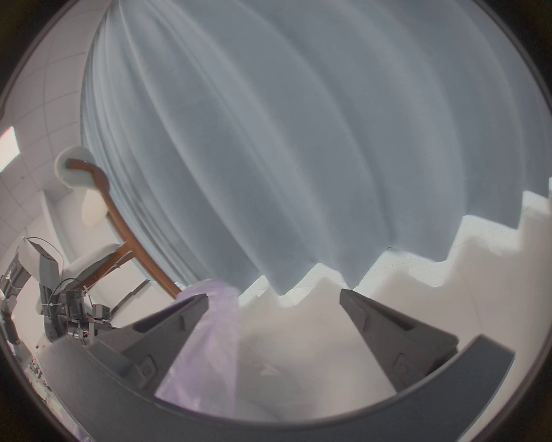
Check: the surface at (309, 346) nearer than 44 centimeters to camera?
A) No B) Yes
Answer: B
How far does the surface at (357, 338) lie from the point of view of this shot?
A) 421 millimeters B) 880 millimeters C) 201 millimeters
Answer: C
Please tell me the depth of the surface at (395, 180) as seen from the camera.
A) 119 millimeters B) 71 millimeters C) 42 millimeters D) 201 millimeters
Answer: D
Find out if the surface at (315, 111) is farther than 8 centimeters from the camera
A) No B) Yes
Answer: B
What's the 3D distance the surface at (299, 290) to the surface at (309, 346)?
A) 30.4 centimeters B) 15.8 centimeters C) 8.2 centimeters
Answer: B
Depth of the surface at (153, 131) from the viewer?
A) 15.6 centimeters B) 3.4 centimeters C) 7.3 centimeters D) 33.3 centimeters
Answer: D
